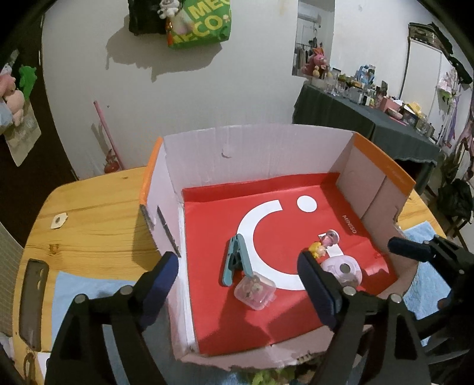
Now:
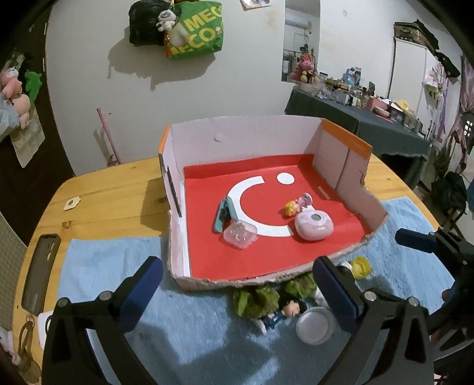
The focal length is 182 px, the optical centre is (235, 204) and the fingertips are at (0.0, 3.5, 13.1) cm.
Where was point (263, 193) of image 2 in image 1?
[281, 225]
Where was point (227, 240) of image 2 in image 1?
[239, 298]
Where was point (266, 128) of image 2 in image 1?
[288, 142]
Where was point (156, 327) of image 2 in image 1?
out of view
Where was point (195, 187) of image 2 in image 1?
[197, 213]
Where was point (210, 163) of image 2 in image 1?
[216, 184]
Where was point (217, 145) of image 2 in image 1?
[225, 162]
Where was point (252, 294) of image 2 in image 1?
[269, 372]
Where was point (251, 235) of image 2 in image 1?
[268, 292]
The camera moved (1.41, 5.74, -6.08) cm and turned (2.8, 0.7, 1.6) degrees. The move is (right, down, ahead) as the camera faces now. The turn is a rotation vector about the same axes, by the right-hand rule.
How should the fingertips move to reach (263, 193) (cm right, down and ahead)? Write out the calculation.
Same point in image 1: (281, 225)
Lens distortion: small
With the camera's turn undone = (281, 225) rotated by (-2.8, -0.7, -1.6) degrees = (280, 233)
Parallax in y = 233 - 193 = 40 px
Pixels from centre = 233 - 204 = 29 px
Depth = (focal length · move down - pixels from centre · move ahead) / parallax = (182 · 5.74 - 29 · (-6.08)) / 40 = (1044.68 - (-176.32)) / 40 = 1221 / 40 = 30.5 cm
Right of the camera = (x - centre x) · depth / focal length = (263 - 235) · 30.5 / 182 = 4.7 cm
Down from the camera = (y - centre y) · depth / focal length = (193 - 204) · 30.5 / 182 = -1.8 cm
From the fingertips = (right, down, depth) - fingertips = (4.7, -1.8, 30.5) - (0.0, 3.5, 13.1) = (4.7, -5.3, 17.4) cm
If I closed now, would that point be between the fingertips? no
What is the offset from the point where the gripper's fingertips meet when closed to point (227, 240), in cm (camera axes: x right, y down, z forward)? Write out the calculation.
Same point in image 1: (239, 298)
Lens distortion: too large to triangulate
Depth by eye ≈ 21.6 cm
Right of the camera = (x - centre x) · depth / focal length = (227 - 235) · 21.6 / 182 = -0.9 cm
Down from the camera = (y - centre y) · depth / focal length = (240 - 204) · 21.6 / 182 = 4.3 cm
From the fingertips = (right, down, depth) - fingertips = (-0.9, 4.3, 21.6) - (0.0, 3.5, 13.1) = (-0.9, 0.8, 8.5) cm
If I closed now, would that point be between the fingertips? no
